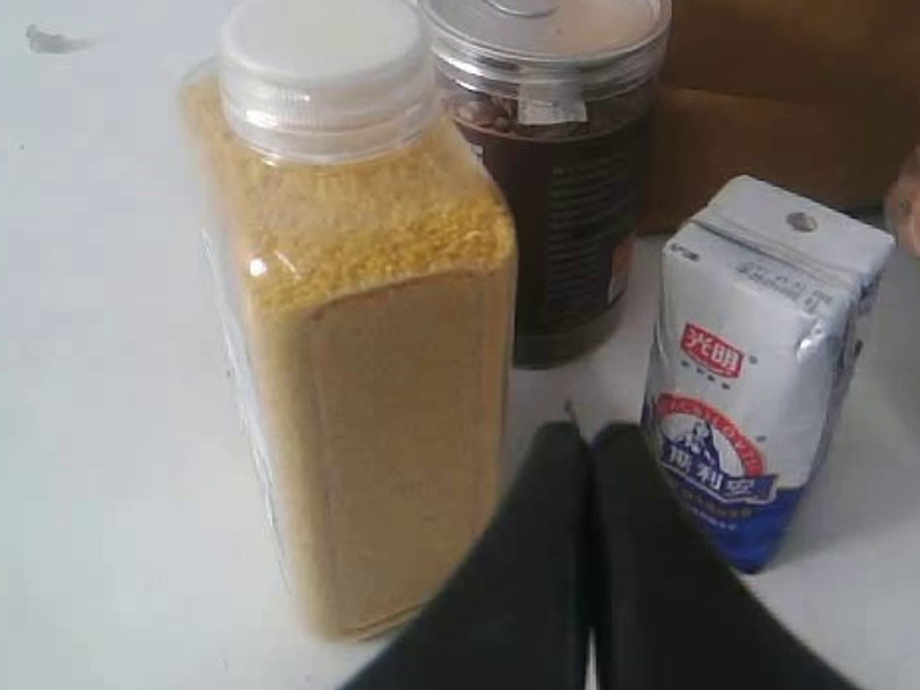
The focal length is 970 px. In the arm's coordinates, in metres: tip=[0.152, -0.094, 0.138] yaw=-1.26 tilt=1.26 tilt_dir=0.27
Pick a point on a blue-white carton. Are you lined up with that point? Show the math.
Blue-white carton: pixel (764, 376)
Spot straight below the gripper: below the image
Offset right in the image: about 0.050 m
Offset up in the image: about 0.084 m
Image right, in the arm's axes = (cos(yaw), sin(yaw)) = (cos(-1.26), sin(-1.26)) = (0.306, -0.952)
Image up, in the arm's axes = (-sin(yaw), cos(yaw)) = (0.952, 0.306)
Move = offset right * image right + offset up * image up = 0.050 * (0.306, -0.952) + 0.084 * (0.952, 0.306) = (0.095, -0.022) m
Target = tip + move = (0.152, -0.094) + (0.095, -0.022) = (0.247, -0.116) m
Length of the move = sqrt(0.095^2 + (-0.022)^2) = 0.098 m
Lined up (within 0.02 m)? 0.098 >= 0.02, so no
